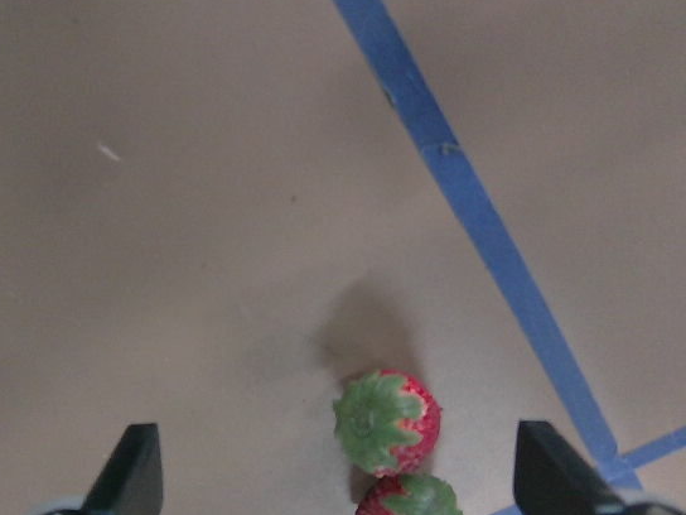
<question>Looking at the gripper, is the strawberry at (387, 415) off to its left or its right? Reply in plain English.</question>
<answer>Pretty sure it's right.</answer>
<question>How far does the hand have to reach forward to get level with the strawberry at (387, 415)? Reply in plain English.</question>
<answer>1.0cm from the fingertips.</answer>
